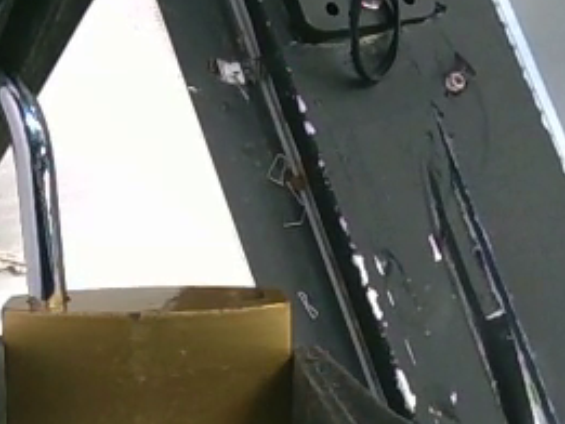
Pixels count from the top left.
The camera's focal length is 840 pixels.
Distance of the surface at <312, 146> from the lens (mm)? No need to be exact.
Answer: 343
Tell me if the surface at <221, 368> is farther away than the surface at <219, 187>. (Y/N)
Answer: N
What distance separates the surface at <553, 16> from the camera (mm)? No need to be exact.
Answer: 423
Based on this photo, what's the distance between the surface at <312, 146> and the surface at <150, 277> (mm)? No need to be exact.
Answer: 90
Is it the case that the surface at <150, 277> lies farther from the camera than the surface at <553, 210>? (Y/N)
Answer: N
how far is the surface at <221, 368> from the surface at <553, 210> in real life
[mm] No need to be exact.
Answer: 278
Camera-to-surface at <472, 11> range (mm)? No need to be exact.
Answer: 396
